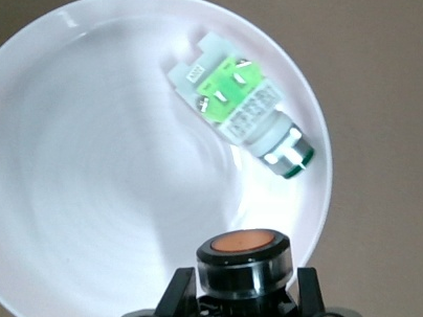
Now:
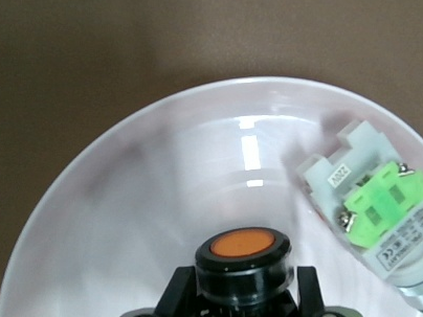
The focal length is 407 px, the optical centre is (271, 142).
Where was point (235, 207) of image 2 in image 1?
[126, 106]
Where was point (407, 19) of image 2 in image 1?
out of view
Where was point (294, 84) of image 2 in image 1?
[154, 4]
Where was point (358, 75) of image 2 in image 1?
[218, 1]
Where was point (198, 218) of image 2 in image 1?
[98, 115]
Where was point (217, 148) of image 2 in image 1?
[106, 60]
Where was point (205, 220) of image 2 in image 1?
[104, 117]
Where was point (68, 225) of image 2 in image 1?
out of view
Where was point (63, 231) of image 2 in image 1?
out of view
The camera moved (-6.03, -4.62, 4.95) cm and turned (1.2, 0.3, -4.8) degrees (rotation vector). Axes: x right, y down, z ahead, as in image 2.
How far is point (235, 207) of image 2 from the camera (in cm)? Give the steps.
Same point in image 1: (126, 106)
Lens distortion: small
Corrected for the turn = (126, 106) rotated by (-1.2, -0.3, 4.8) degrees = (127, 102)
Disparity in x = 127 - 235 = -108 px
Pixels from centre = 127 - 271 = -144 px
Depth = (focal length · move right - pixels from centre · move ahead) / disparity = (407 · (-6.03) - (-144) · 4.95) / (-108) = (-2454.21 - (-712.8)) / (-108) = -1741.41 / (-108) = 16.1 cm
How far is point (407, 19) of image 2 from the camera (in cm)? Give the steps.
Same point in image 1: out of view, so can't triangulate
Depth by eye ≈ 17.4 cm
